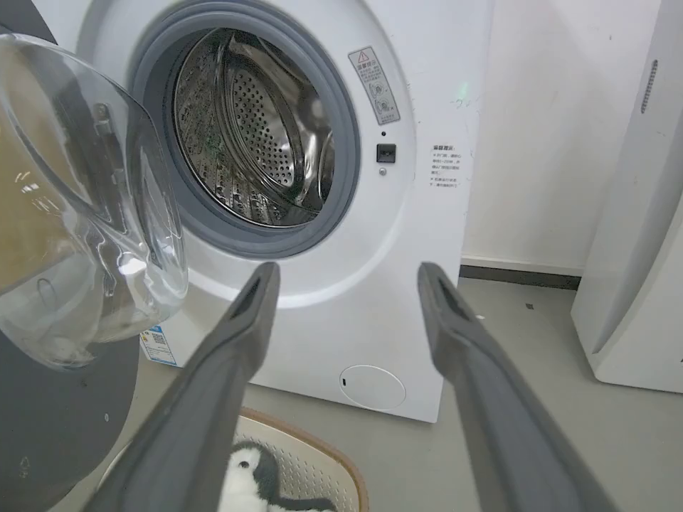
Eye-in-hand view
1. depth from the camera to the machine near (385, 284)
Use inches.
19 inches
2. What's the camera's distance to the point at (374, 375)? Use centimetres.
57 centimetres
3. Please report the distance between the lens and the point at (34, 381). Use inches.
9 inches
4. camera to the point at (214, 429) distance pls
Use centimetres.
6 centimetres
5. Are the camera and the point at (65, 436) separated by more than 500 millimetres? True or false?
False
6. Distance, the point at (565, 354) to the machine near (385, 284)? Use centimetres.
53 centimetres
